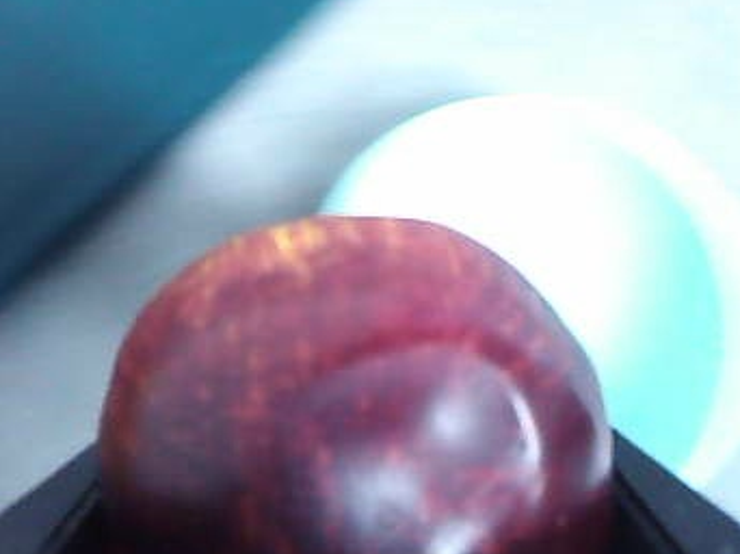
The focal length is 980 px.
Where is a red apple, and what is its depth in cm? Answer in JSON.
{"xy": [355, 451], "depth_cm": 8.1}
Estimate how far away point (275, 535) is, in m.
0.081
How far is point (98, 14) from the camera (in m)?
0.326
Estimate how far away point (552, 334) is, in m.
0.095
